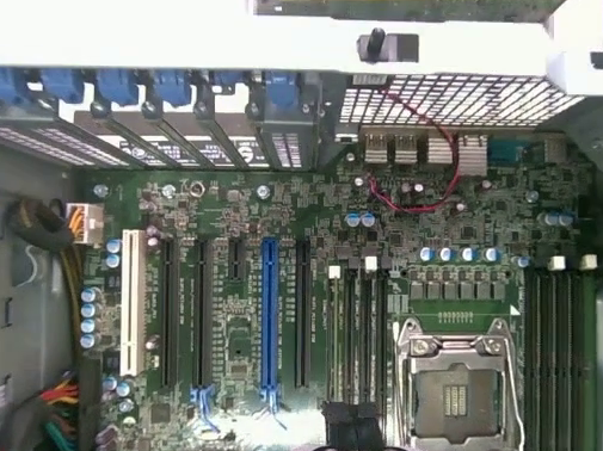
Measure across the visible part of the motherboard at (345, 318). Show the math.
Actual size ≈ 31.7 cm
Endpoints: (83, 332), (589, 306)
Size in pixels = sqrt((589 - 83)^2 + (332 - 306)^2) = 507 px
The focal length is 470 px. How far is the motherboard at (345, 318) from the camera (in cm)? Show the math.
Depth = focal length * actual size / size in pixels = 470 * 31.7 / 507 = 29.4 cm
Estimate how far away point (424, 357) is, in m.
0.29
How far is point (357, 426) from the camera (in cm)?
12.2
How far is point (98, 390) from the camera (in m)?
0.28
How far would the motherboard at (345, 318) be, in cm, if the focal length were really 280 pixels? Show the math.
Depth = focal length * actual size / size in pixels = 280 * 31.7 / 507 = 17.5 cm
